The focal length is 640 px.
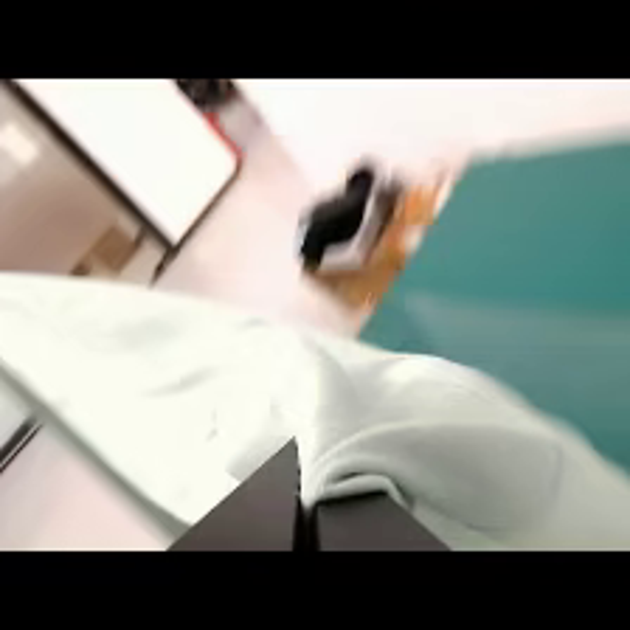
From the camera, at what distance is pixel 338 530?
11.5 centimetres

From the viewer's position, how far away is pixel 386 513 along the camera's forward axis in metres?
0.118

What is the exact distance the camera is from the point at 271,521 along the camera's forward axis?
11.6 centimetres

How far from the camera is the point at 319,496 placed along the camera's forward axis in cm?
13.2

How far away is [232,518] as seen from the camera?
11.7 centimetres
